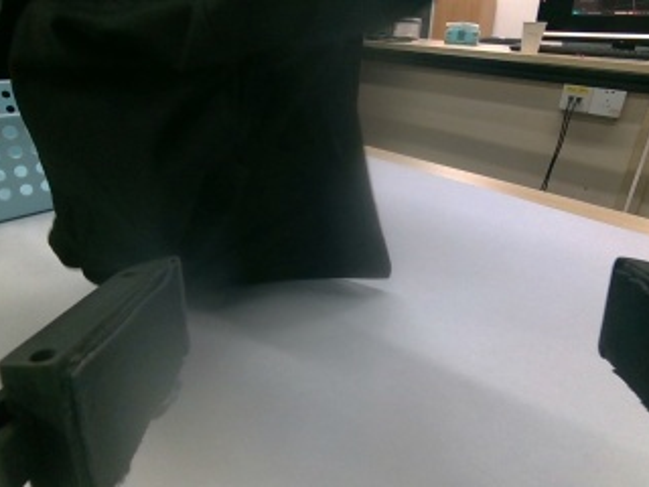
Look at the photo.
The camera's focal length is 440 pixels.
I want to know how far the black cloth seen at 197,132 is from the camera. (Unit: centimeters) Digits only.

18.9

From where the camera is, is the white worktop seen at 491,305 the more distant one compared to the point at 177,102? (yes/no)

yes

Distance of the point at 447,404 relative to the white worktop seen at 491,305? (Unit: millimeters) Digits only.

92

